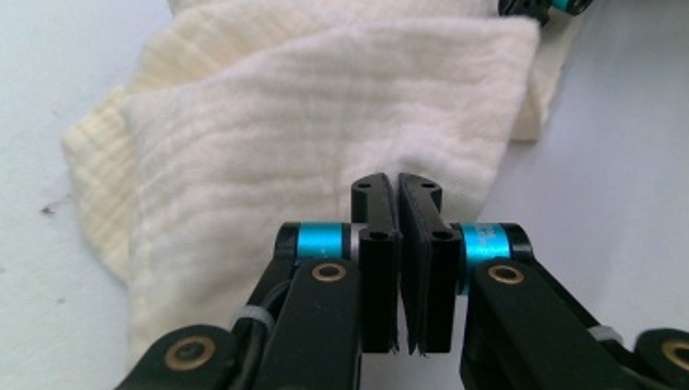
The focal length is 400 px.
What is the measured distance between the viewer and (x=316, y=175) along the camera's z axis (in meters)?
0.139

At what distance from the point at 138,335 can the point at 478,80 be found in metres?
0.146

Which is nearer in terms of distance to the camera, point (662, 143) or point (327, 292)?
point (327, 292)

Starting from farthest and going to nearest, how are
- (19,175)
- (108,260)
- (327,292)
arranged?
(19,175)
(108,260)
(327,292)

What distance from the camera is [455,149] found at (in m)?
0.147

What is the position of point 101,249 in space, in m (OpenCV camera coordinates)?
(-0.095, 0.021, 0.159)

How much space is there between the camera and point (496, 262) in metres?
0.073

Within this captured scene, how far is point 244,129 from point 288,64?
2.8cm

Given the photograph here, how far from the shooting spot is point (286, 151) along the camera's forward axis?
0.433ft

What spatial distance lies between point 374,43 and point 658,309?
0.136m

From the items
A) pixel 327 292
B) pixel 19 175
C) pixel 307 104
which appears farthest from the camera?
pixel 19 175

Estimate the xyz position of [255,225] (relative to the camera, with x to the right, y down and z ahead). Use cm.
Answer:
(-2.5, 0.9, 11.6)

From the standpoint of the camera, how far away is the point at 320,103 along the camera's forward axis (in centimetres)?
13.9

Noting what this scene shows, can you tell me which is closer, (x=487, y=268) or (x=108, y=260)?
(x=487, y=268)

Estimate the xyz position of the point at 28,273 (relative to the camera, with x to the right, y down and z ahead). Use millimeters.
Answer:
(-123, 31, 159)

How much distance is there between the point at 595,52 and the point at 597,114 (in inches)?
1.66

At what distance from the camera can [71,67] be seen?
0.220 meters

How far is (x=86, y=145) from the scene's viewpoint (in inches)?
6.80

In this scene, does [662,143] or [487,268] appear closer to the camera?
[487,268]

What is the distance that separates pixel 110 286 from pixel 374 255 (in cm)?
12.3

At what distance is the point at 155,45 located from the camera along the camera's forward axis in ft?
0.508

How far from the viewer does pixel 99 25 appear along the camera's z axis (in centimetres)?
23.9

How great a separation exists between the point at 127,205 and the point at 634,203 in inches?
7.90
